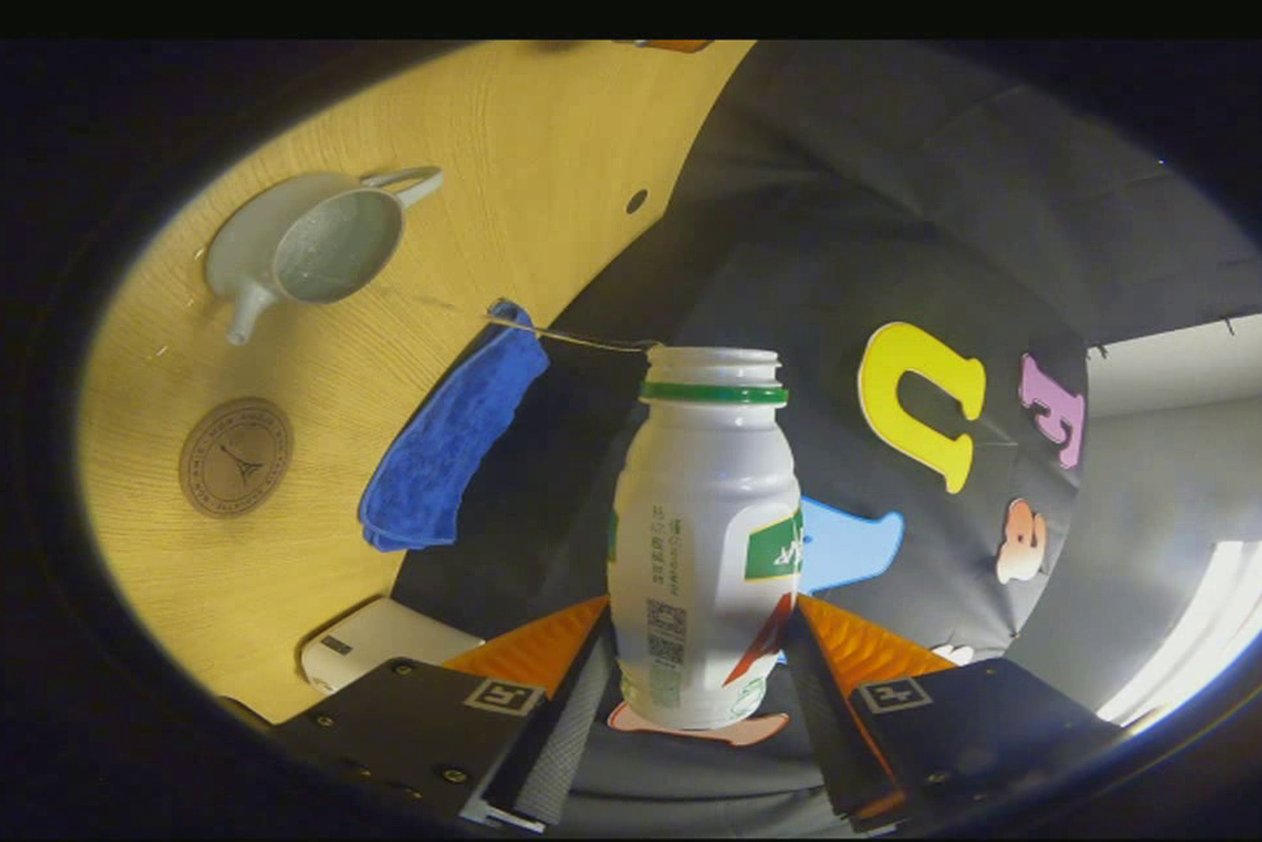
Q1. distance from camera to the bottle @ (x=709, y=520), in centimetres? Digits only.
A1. 10.1

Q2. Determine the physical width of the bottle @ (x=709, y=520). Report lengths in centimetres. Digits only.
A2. 5.2

